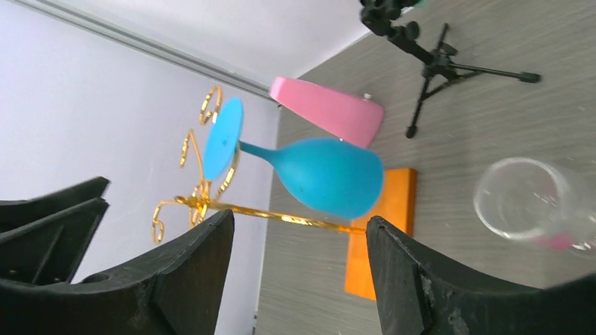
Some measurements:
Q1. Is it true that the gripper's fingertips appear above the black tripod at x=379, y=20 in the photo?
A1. no

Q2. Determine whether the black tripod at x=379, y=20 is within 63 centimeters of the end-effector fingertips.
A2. yes

